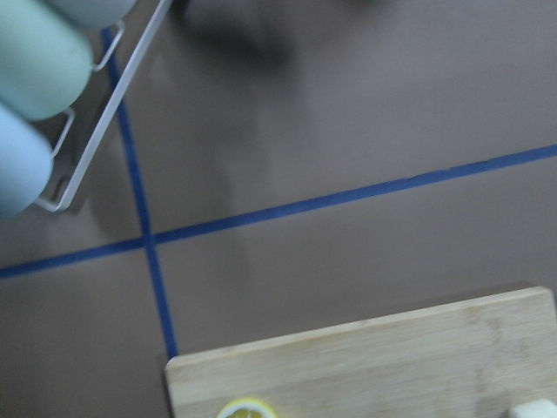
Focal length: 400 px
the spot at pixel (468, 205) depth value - 35.3 cm
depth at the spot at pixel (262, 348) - 35.0 cm
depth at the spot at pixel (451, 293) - 35.2 cm
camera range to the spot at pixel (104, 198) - 37.2 cm
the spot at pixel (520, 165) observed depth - 35.1 cm
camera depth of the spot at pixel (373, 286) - 35.6 cm
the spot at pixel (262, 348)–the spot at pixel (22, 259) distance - 23.7 cm
